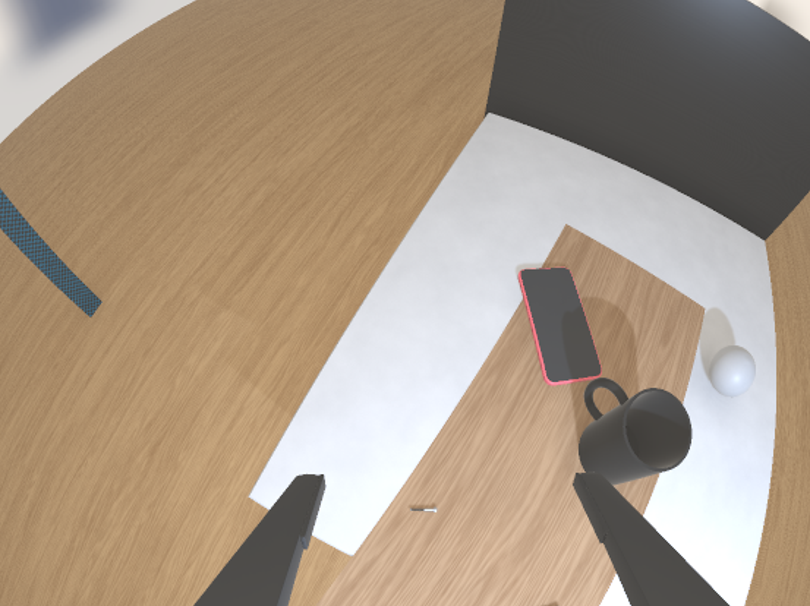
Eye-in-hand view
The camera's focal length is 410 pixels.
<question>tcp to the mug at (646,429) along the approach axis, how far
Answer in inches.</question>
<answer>9.5 inches</answer>
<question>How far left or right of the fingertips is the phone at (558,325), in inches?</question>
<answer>right: 6.0 inches</answer>
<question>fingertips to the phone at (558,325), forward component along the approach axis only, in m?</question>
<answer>0.351 metres</answer>
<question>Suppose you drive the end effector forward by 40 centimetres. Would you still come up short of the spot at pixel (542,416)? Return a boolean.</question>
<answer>false</answer>
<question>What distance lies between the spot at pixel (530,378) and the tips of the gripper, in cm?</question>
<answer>35.1 centimetres</answer>
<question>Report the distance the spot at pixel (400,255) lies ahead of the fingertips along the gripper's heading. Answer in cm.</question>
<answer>42.2 centimetres</answer>
